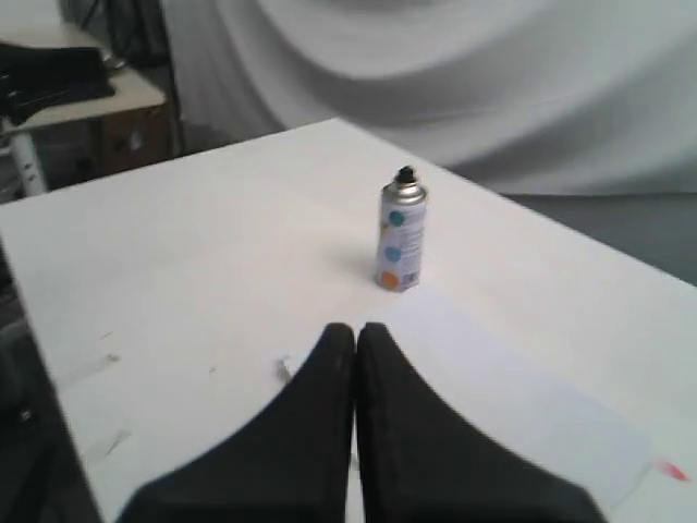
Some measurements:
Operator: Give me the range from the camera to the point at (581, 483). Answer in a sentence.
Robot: The point at (581, 483) is at a depth of 0.464 metres.
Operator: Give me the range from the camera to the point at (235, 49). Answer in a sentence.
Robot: The point at (235, 49) is at a depth of 1.749 metres.
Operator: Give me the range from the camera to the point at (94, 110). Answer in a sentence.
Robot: The point at (94, 110) is at a depth of 1.417 metres.
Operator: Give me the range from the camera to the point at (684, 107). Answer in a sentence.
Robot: The point at (684, 107) is at a depth of 0.883 metres.
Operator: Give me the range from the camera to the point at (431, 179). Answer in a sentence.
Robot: The point at (431, 179) is at a depth of 0.987 metres.
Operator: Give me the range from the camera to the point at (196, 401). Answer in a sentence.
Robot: The point at (196, 401) is at a depth of 0.553 metres.
